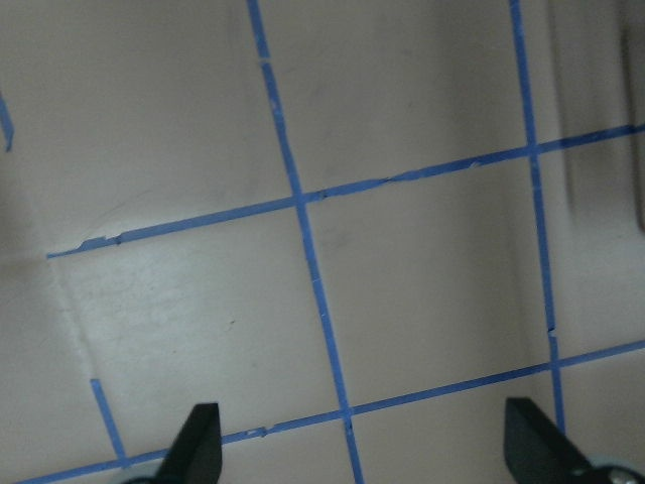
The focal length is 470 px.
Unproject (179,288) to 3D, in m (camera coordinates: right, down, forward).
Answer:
(-0.145, 0.047, 0.471)

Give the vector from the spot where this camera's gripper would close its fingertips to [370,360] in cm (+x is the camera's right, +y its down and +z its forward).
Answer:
(3.7, 7.0, 34.4)

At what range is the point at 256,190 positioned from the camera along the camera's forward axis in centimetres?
45.6

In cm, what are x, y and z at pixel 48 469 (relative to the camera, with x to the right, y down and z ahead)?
(-29.9, 24.6, 50.4)

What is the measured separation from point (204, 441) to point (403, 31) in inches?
16.12

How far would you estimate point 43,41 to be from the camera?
16.30 inches

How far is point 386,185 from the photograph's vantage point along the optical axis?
1.523ft

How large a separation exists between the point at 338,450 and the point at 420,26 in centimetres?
44.8

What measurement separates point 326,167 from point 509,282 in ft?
0.753

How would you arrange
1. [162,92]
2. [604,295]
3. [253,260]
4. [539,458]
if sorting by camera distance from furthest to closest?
[604,295]
[253,260]
[162,92]
[539,458]

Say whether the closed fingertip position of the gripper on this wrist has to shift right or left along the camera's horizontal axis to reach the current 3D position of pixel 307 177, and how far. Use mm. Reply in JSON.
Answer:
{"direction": "left", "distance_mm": 28}

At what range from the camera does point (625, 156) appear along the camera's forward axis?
18.75 inches

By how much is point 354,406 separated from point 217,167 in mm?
293

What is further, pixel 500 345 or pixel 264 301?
pixel 500 345

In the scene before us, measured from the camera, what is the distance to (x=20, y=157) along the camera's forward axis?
1.422ft

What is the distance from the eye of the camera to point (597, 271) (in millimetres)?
501

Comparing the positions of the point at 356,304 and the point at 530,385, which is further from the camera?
the point at 530,385

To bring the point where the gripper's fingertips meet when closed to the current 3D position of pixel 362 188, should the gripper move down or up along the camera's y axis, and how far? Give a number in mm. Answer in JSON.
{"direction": "up", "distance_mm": 111}

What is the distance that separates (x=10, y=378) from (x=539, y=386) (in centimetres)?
56.7

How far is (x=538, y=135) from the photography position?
1.525 feet

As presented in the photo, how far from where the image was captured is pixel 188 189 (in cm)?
45.1

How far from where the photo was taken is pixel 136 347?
18.95 inches

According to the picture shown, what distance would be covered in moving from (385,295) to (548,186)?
0.200m

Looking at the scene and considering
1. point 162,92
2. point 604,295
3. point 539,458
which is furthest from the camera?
point 604,295

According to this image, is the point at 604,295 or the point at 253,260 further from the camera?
the point at 604,295

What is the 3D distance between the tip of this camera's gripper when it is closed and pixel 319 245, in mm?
317

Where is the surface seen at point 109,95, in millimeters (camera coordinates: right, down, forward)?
(-197, -134, 428)
